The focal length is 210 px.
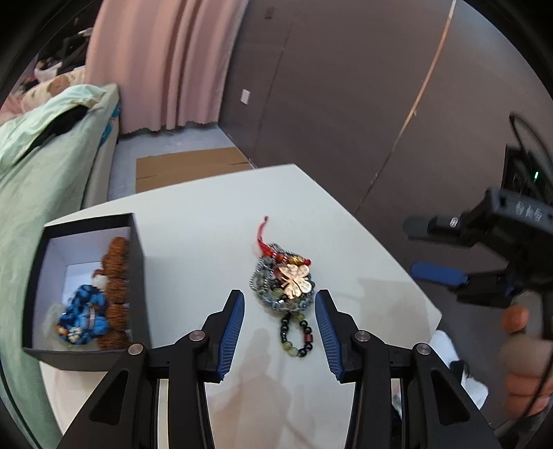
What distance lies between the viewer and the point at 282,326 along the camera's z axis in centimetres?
17.2

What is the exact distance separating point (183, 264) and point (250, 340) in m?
0.094

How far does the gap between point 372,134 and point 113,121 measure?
1191mm

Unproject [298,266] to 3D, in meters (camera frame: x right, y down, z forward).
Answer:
(0.020, 0.025, 0.202)

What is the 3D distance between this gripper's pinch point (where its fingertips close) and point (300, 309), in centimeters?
5.7

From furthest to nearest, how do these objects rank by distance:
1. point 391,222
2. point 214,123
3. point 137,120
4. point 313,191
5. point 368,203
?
point 214,123, point 137,120, point 368,203, point 391,222, point 313,191

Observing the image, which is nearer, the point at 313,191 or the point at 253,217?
the point at 253,217

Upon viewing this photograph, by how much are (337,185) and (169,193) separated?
1.981ft

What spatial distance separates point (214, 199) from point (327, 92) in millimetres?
660

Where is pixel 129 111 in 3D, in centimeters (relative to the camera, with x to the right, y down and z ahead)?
(-98.0, -85.1, 95.5)

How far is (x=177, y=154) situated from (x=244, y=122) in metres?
0.449

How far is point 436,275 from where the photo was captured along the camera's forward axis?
0.150 metres

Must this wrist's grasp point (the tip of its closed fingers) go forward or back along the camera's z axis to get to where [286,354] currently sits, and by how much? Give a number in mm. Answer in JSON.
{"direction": "forward", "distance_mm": 27}

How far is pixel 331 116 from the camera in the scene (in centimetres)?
65.0

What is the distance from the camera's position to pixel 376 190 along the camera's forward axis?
0.595m

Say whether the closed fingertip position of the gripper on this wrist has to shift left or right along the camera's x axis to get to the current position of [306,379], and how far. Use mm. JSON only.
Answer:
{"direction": "right", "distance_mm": 23}

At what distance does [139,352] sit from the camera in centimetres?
6.1

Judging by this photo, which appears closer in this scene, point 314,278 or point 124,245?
point 124,245

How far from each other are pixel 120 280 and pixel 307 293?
0.502ft

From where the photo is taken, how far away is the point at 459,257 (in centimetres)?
40.6

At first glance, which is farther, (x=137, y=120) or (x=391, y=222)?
(x=137, y=120)

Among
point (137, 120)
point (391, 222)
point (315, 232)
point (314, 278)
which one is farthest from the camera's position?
point (137, 120)

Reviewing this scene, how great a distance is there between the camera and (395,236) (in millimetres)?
573

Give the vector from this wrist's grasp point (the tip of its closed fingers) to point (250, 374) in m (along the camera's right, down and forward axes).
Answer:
(-0.021, 0.068, 0.009)

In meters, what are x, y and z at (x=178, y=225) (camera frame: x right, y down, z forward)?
(-0.110, -0.016, 0.219)

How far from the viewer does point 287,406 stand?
126mm

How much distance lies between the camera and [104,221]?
13.1 centimetres
